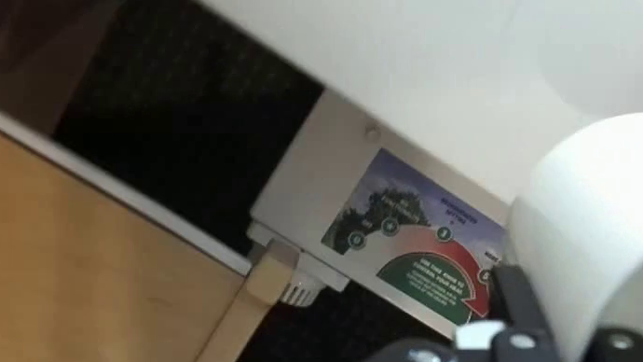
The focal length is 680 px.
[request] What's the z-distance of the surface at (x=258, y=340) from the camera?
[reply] ~117.4cm.
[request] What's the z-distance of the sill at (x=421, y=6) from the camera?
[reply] ~26.8cm.
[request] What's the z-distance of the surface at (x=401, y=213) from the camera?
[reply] ~45.4cm.
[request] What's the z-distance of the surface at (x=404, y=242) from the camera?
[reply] ~45.7cm.
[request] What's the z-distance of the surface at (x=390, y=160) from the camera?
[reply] ~45.0cm.
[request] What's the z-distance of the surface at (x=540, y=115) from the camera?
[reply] ~27.1cm.
